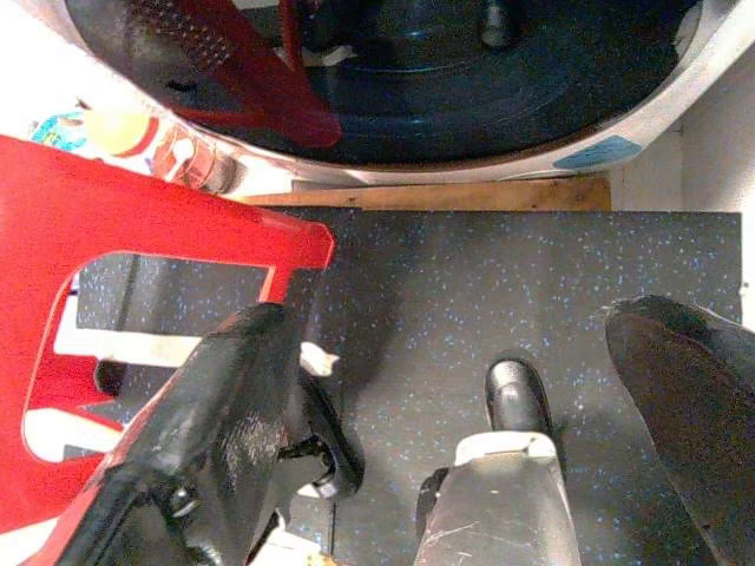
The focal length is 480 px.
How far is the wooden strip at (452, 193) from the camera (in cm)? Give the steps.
True span ≈ 49.4 cm
Edge pixels: (277, 193), (609, 193)
Span in pixels = 609 − 277 = 332 px
Distance = focal length × true span ÷ span in pixels = 480 × 49.4 ÷ 332 = 71.4 cm
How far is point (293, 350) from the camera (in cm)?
9.5
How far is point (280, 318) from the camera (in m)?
0.087
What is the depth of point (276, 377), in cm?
8.3
